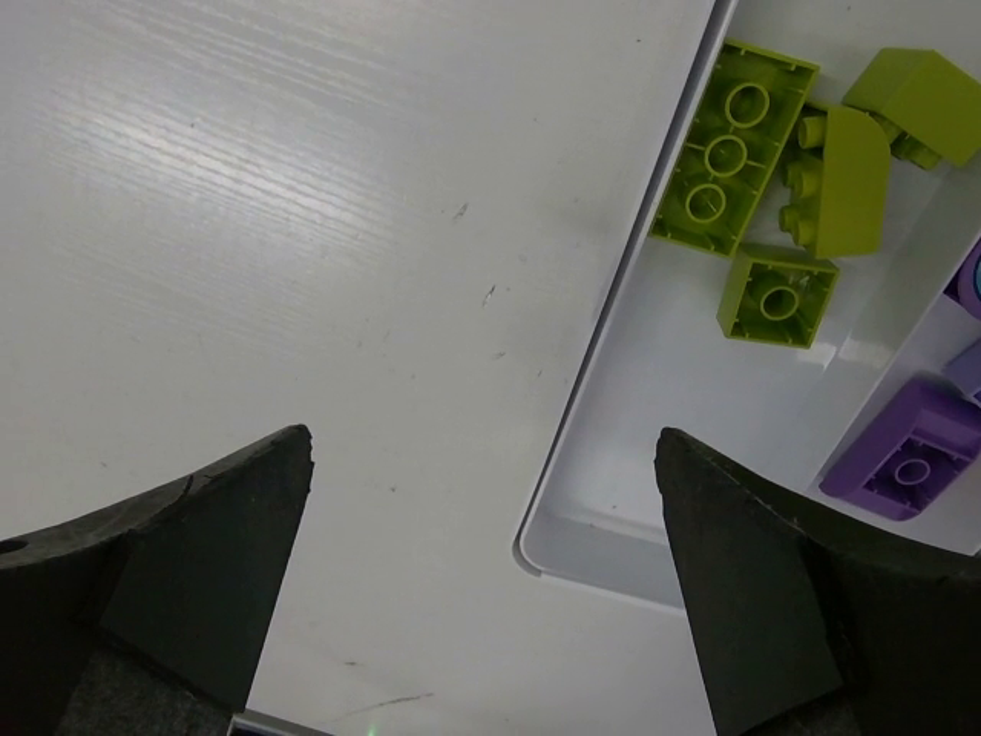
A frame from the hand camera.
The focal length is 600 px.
Q1. Does the white three-compartment tray @ <774, 407> have to shift right or left so it's in the horizontal middle of the photo?
A1. left

Q2. to avoid bumping into the purple brick @ <921, 440>, should the gripper go left or right?
A2. left

